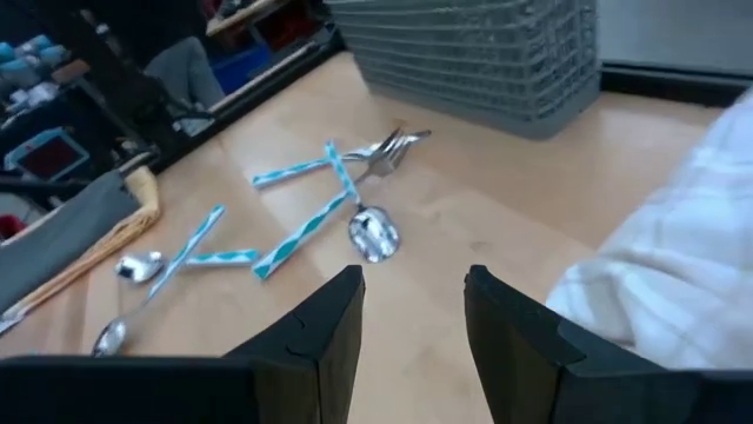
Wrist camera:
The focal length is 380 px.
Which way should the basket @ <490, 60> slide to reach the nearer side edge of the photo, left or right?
right

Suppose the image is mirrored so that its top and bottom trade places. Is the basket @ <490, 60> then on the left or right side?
right

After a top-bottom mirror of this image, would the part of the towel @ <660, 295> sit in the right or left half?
right

